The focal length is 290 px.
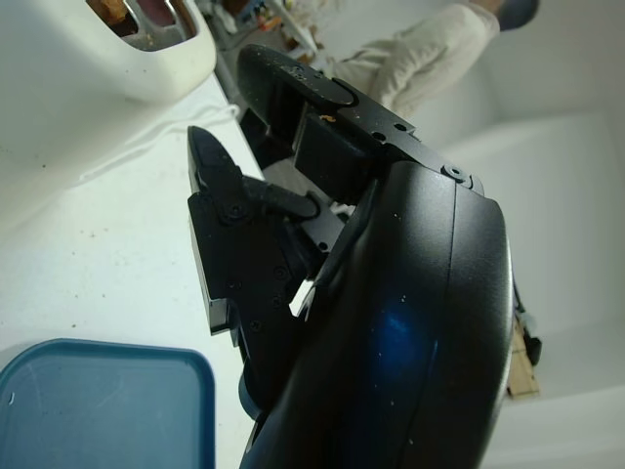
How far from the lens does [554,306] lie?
2.949m

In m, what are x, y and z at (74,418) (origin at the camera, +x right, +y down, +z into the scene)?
(-0.138, 0.115, 0.174)

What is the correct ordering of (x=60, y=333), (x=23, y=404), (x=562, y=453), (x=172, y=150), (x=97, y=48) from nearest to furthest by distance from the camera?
1. (x=97, y=48)
2. (x=23, y=404)
3. (x=60, y=333)
4. (x=172, y=150)
5. (x=562, y=453)

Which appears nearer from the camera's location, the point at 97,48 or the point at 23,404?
the point at 97,48

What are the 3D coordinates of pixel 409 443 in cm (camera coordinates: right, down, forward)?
(1.7, 3.4, 4.7)

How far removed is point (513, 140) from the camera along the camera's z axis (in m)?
2.899

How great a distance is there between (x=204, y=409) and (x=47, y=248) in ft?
0.585

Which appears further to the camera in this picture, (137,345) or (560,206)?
(560,206)

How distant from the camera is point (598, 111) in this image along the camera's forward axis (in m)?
2.593

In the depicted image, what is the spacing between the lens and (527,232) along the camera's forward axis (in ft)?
9.679

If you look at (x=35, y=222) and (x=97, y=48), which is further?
(x=35, y=222)

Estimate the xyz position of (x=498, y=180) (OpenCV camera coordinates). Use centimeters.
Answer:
(200.8, -50.5, 299.1)

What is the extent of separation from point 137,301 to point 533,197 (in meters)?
3.624

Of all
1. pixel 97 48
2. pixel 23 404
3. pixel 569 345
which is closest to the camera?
pixel 97 48

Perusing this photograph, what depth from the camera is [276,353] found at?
6.8cm

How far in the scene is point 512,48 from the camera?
8.839 feet

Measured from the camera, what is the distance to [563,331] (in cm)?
299.5

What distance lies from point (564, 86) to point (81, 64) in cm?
378.2

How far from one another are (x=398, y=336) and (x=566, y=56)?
12.347 feet

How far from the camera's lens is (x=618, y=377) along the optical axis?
257.4cm

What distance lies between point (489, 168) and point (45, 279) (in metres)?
3.567

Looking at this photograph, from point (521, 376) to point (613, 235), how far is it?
1608mm

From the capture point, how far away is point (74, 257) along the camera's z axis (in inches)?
8.44
